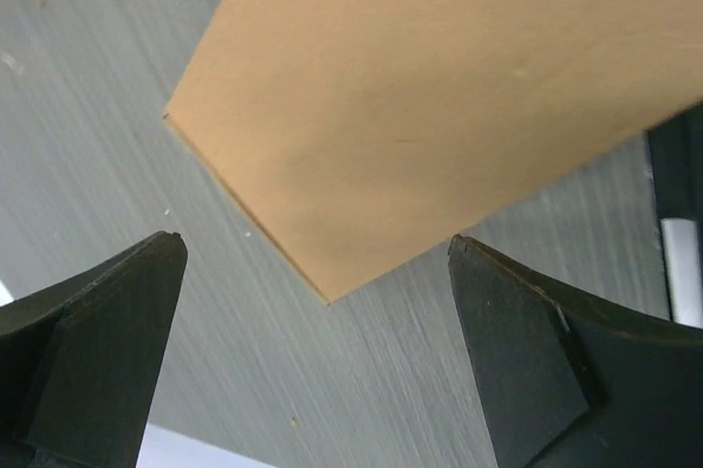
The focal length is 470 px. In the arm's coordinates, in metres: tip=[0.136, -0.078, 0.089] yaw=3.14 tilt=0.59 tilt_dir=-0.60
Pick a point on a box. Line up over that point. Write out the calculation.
Box: pixel (404, 65)
Spot straight below the gripper: (371, 180)
Gap right in the image ≈ 0.010 m
Gap up in the image ≈ 0.048 m
Image right, in the arm's axes = (cos(yaw), sin(yaw)) = (cos(3.14), sin(3.14)) = (-1.000, 0.002)
Image up, in the arm's axes = (-sin(yaw), cos(yaw)) = (-0.002, -1.000)
Move = gap right * image right + gap up * image up = 0.010 * (-1.000, 0.002) + 0.048 * (-0.002, -1.000) = (-0.010, -0.048) m
Target = tip + move = (0.136, -0.078) + (-0.010, -0.048) = (0.126, -0.126) m
Length of the move = sqrt((-0.010)^2 + (-0.048)^2) = 0.049 m
Lined up before the move (within 0.02 m)? 0.049 >= 0.02, so no
